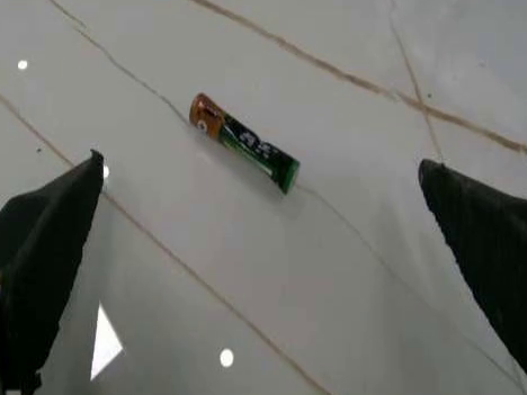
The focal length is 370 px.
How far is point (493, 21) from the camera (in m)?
0.205
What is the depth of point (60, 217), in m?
0.090
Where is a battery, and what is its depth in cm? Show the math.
Location: (244, 143)
Endpoints: (191, 103), (294, 180)
Apparent size = sqrt((294 - 191)^2 + (180 - 103)^2) = 129 px
Actual size ≈ 4.4 cm
Depth = focal length * actual size / apparent size = 370 * 4.4 / 129 = 12.6 cm
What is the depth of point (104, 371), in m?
0.094
